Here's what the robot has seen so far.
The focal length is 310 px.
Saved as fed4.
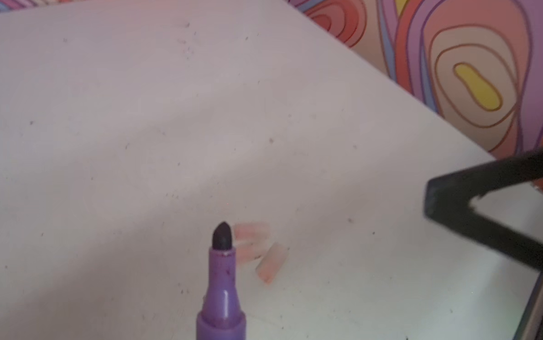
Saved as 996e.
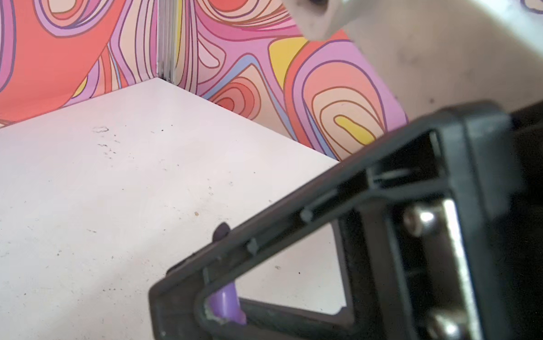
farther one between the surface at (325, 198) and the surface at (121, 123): the surface at (121, 123)
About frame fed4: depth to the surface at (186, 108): 40.2 cm
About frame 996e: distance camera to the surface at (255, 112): 78.5 cm
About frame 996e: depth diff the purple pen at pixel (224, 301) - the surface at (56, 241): -25.5 cm
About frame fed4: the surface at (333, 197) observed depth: 38.6 cm
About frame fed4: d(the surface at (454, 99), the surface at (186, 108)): 49.4 cm
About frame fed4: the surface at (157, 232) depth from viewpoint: 28.2 cm
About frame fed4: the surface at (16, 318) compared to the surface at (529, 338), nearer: the surface at (16, 318)
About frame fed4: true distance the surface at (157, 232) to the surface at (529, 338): 38.7 cm
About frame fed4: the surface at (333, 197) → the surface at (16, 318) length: 33.3 cm
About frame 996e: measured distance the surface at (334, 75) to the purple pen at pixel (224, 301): 63.9 cm
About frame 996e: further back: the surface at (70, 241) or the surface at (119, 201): the surface at (119, 201)
